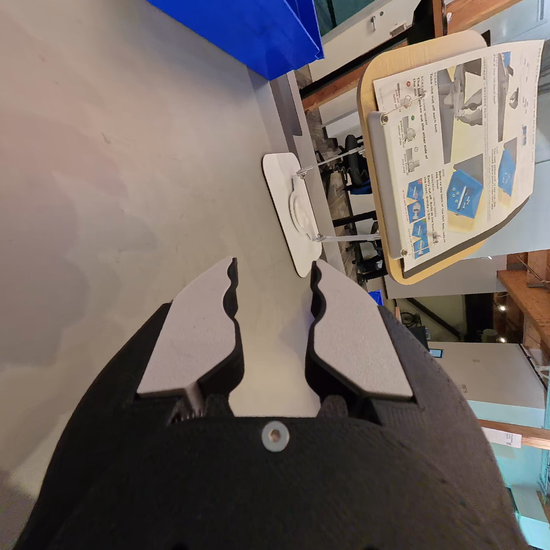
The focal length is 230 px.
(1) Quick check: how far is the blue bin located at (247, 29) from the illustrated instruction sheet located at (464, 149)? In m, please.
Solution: 0.364
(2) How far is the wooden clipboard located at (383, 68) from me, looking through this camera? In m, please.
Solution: 0.304
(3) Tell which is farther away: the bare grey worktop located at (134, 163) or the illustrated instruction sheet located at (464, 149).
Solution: illustrated instruction sheet
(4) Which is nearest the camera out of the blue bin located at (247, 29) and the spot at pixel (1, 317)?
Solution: spot at pixel (1, 317)
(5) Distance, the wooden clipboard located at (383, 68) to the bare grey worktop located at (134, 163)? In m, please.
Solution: 0.336
